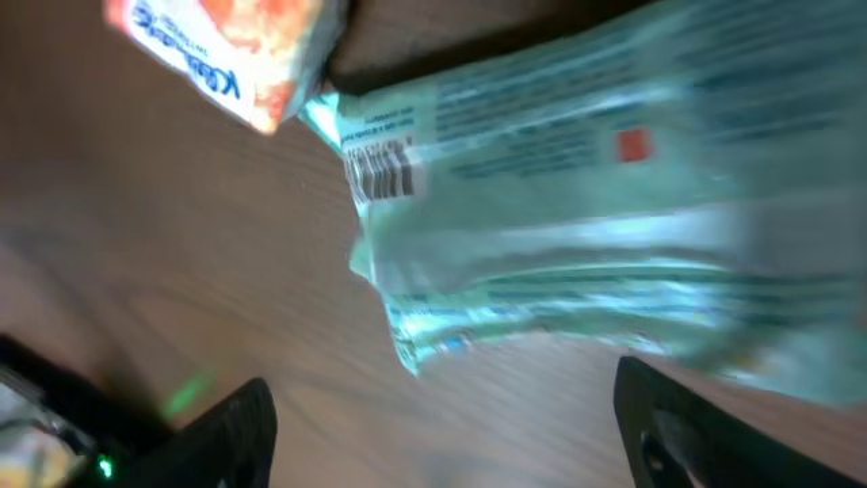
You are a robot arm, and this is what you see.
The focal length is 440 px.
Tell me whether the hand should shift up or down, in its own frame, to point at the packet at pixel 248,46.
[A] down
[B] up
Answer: B
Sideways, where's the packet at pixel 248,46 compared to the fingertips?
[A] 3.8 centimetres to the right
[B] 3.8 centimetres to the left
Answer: B
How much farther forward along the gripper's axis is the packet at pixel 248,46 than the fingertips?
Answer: 2.8 centimetres.
